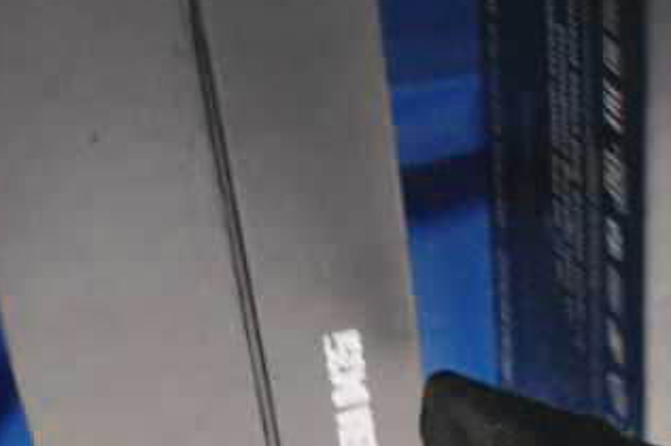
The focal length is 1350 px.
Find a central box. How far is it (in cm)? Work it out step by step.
Location: (217, 387)
Edges: (23, 396), (412, 326)
Size in the image = √((412 − 23)² + (396 − 326)²) = 395 px
Actual size ≈ 5.0 cm
Distance from the camera = focal length × actual size ÷ size in the image = 1350 × 5.0 ÷ 395 = 17.1 cm
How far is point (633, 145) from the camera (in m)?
0.165
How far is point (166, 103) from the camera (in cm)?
15.4
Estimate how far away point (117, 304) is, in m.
0.166
